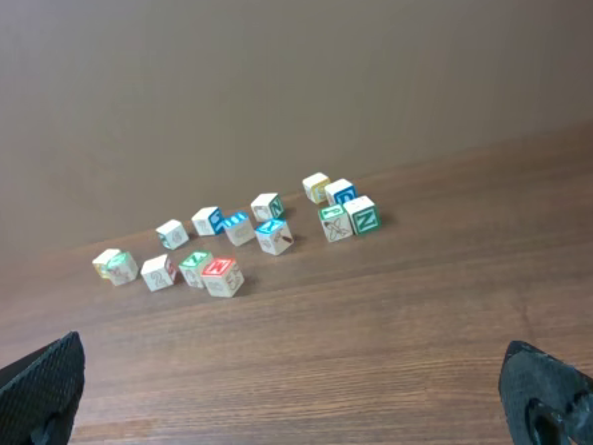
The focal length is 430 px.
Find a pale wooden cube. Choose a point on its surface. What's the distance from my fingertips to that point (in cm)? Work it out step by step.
Where the fingertips would meet: pixel (291, 362), depth ~ 9.5 cm
Pale wooden cube: pixel (221, 275), depth ~ 45.5 cm
Forward = object depth - fingertip depth = 45.5 - 9.5 = 36.0 cm
Right of the fingertips ~ -7.5 cm
Down from the fingertips ~ 4.1 cm
Distance = sqrt(forward**2 + right**2 + down**2) = sqrt(36.0**2 + (-7.5)**2 + 4.1**2) = 37.0 cm
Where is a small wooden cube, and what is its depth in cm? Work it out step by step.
Pixel: (333, 215)
Edge pixels: (330, 206), (341, 238)
Apparent size = sqrt((341 - 330)**2 + (238 - 206)**2) = 34 px
Physical size ~ 3.8 cm
Depth = focal length * physical size / apparent size = 430 * 3.8 / 34 = 48.1 cm
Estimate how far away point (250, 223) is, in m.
0.56
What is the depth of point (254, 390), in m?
0.34
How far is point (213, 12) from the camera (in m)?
0.55
